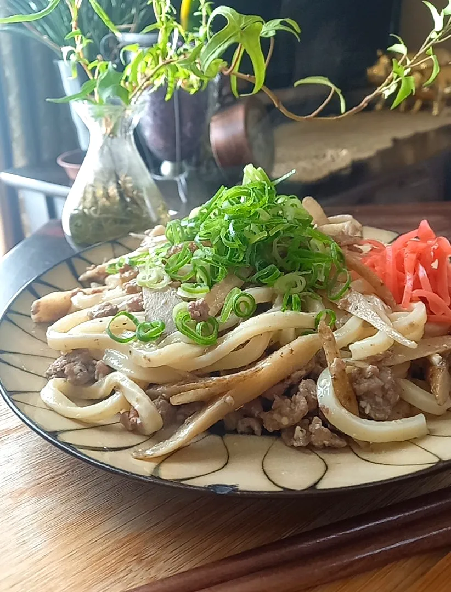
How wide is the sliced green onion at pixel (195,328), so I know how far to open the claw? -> 1.7 cm
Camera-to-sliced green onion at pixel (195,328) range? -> 50.6 cm
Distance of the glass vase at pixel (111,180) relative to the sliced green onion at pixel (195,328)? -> 21.2 cm
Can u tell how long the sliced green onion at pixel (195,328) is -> 3.0 cm
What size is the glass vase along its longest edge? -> 10.3 cm
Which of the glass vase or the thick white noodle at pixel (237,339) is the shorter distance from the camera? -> The thick white noodle
